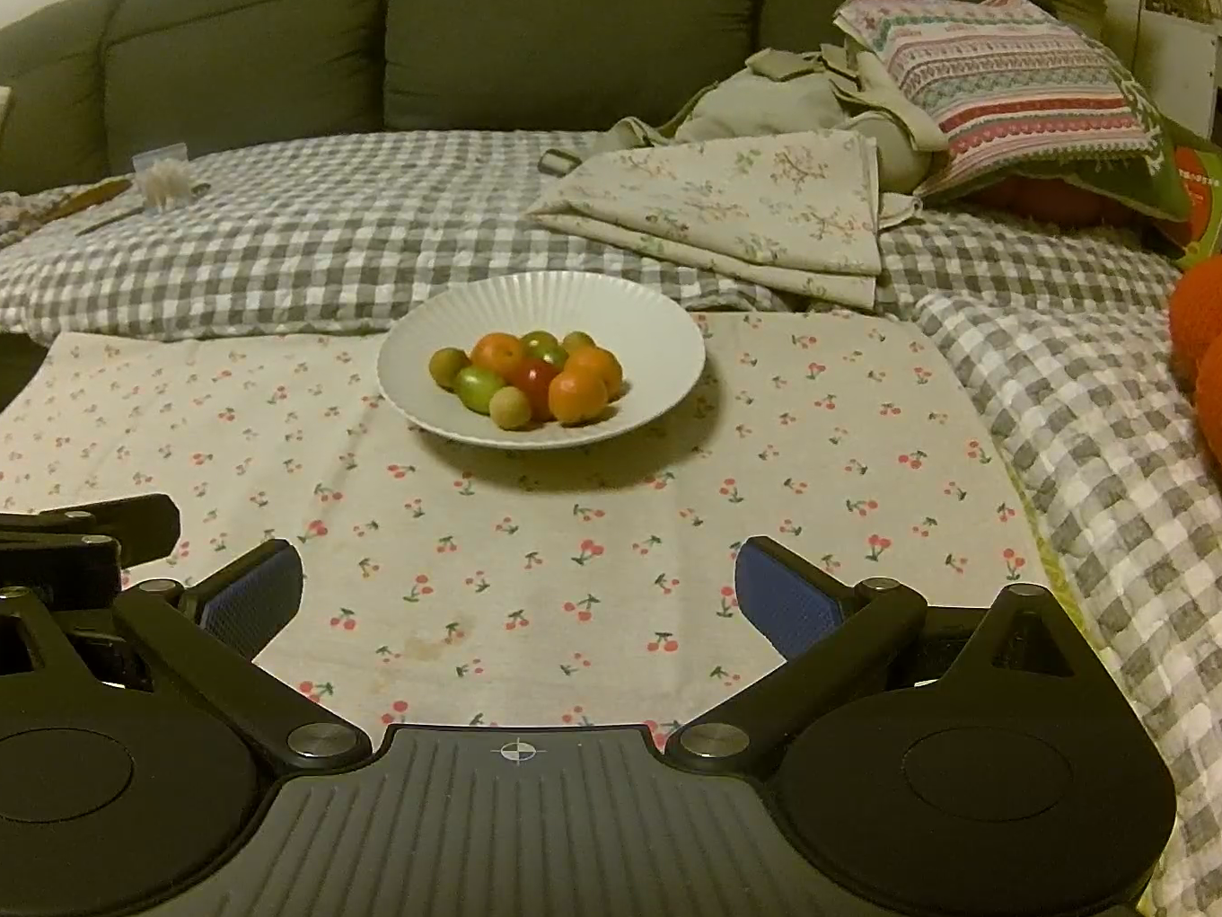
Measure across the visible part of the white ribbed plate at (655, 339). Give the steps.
Actual size ≈ 21.0 cm
Edges: (378, 368), (704, 352)
Size in pixels = √((704 − 378)² + (368 − 352)²) = 326 px
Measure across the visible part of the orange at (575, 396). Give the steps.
Actual size ≈ 3.3 cm
Edges: (549, 398), (606, 395)
Size in pixels = √((606 − 549)² + (398 − 395)²) = 57 px
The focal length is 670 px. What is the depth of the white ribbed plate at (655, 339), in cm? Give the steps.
Depth = focal length × actual size ÷ size in pixels = 670 × 21.0 ÷ 326 = 43.2 cm
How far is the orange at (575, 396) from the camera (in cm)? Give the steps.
Depth = focal length × actual size ÷ size in pixels = 670 × 3.3 ÷ 57 = 38.8 cm
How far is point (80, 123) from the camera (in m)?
1.023
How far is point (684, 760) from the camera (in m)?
0.055
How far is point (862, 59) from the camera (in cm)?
64.7
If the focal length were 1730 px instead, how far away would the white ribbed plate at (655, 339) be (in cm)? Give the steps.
Depth = focal length × actual size ÷ size in pixels = 1730 × 21.0 ÷ 326 = 111.4 cm
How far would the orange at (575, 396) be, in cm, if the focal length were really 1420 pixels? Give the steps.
Depth = focal length × actual size ÷ size in pixels = 1420 × 3.3 ÷ 57 = 82.2 cm
